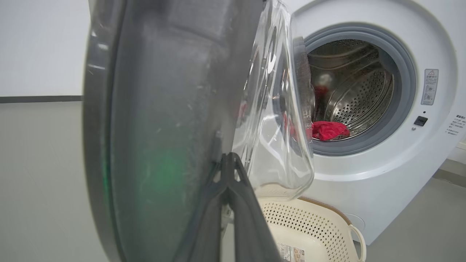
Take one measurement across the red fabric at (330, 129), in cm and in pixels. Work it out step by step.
Real span ≈ 5.6 cm
Edge pixels: (330, 121), (330, 139)
Span in the image = 139 − 121 = 18 px
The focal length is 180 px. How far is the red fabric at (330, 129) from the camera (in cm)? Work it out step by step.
Depth = focal length × real span / span in the image = 180 × 5.6 / 18 = 56.0 cm
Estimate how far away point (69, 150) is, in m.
0.83
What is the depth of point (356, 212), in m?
0.54
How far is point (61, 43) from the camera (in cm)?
115.0
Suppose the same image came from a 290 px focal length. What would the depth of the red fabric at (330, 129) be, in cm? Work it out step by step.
Depth = focal length × real span / span in the image = 290 × 5.6 / 18 = 90.2 cm
